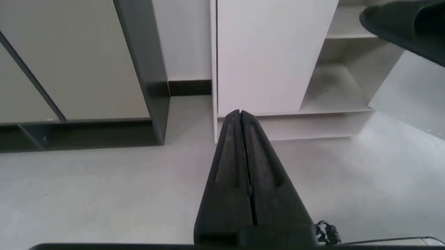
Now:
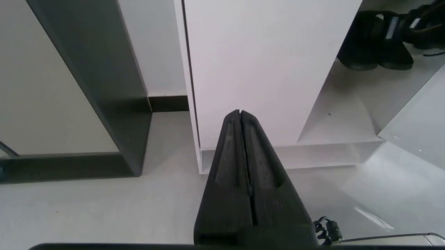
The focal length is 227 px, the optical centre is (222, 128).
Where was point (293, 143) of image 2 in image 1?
[295, 111]
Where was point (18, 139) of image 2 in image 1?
[70, 104]
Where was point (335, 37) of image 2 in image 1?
[327, 13]
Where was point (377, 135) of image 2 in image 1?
[367, 106]
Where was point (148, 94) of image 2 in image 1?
[168, 79]
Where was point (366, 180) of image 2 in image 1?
[359, 149]
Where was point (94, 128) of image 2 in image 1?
[133, 94]
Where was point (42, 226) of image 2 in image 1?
[81, 184]
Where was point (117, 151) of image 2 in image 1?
[148, 117]
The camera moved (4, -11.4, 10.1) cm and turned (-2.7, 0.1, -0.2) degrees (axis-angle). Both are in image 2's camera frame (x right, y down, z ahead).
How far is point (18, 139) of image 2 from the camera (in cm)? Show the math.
Same point in image 1: (70, 104)
Lens distortion: small
Corrected for the turn = (70, 104) rotated by (2.7, -0.1, 0.2) degrees = (69, 93)
Disparity in x = 69 - 18 = 51 px
Pixels from centre = 69 - 222 = -153 px
Depth = (focal length * move right - pixels from centre * move ahead) / disparity = (227 * 4 - (-153) * 10.1) / 51 = (908 - (-1545.3)) / 51 = 2453.3 / 51 = 48.1 cm
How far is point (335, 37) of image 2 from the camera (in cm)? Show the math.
Same point in image 1: (327, 13)
Lens distortion: small
Corrected for the turn = (327, 13) rotated by (2.7, -0.1, 0.2) degrees = (330, 0)
Disparity in y = 0 - 37 = -37 px
Pixels from centre = 0 - 128 = -128 px
Depth = (focal length * move down - pixels from centre * move ahead) / disparity = (227 * (-11.4) - (-128) * 10.1) / (-37) = (-2587.8 - (-1292.8)) / (-37) = -1295 / (-37) = 35.0 cm
